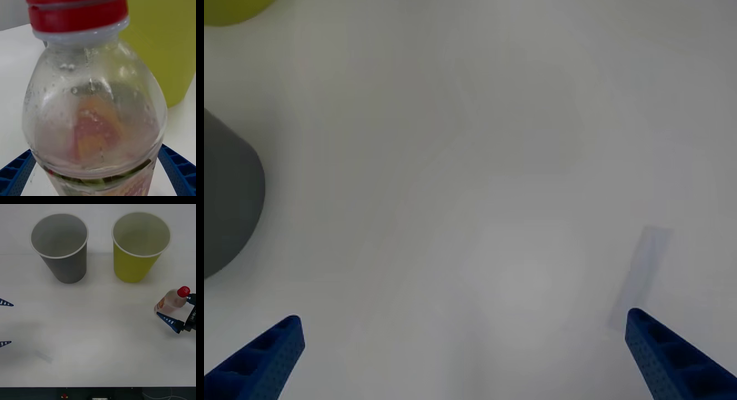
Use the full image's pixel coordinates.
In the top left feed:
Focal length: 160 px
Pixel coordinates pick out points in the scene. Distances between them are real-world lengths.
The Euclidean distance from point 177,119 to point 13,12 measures 166 cm.
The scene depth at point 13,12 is 143 cm.
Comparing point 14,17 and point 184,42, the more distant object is point 14,17.
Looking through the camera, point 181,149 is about 21 cm away.
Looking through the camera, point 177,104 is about 28 cm away.
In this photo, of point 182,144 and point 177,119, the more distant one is point 177,119.
